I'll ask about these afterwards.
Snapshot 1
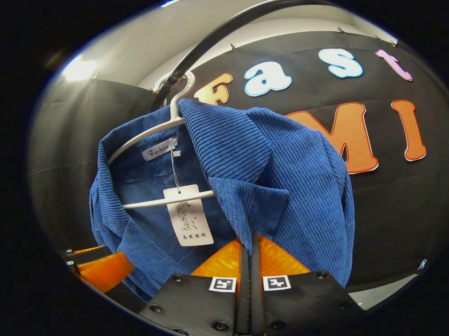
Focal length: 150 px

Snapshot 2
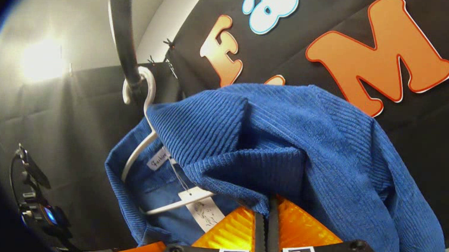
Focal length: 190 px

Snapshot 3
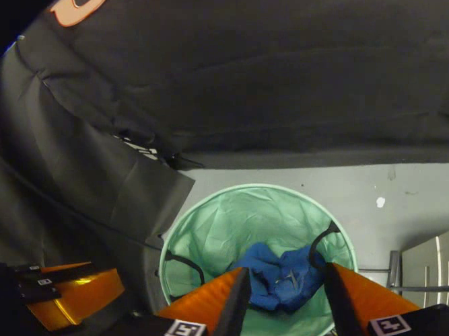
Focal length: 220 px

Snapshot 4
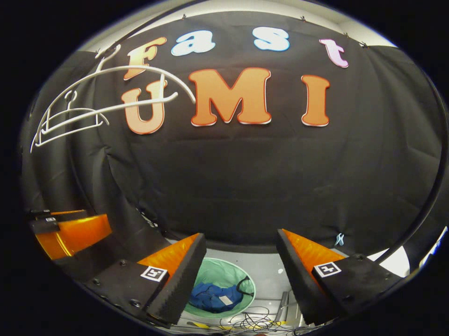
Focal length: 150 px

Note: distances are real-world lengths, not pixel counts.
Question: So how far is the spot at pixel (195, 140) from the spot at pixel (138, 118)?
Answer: About 33.8 centimeters.

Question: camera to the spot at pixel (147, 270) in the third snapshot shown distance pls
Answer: Around 97.7 centimeters.

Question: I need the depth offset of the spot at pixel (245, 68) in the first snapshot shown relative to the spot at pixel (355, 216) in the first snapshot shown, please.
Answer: Estimated 22.0 centimeters.

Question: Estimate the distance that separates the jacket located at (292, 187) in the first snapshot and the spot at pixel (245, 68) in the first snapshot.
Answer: It comes to 78.7 centimeters.

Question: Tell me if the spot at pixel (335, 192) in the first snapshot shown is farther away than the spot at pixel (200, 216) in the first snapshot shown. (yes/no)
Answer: no

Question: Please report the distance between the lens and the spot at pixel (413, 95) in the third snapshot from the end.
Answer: 30.6 centimeters or so.

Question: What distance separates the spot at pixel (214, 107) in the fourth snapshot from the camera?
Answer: 60.4 centimeters from the camera.

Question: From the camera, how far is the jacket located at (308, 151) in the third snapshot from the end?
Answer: Close to 12.2 centimeters.

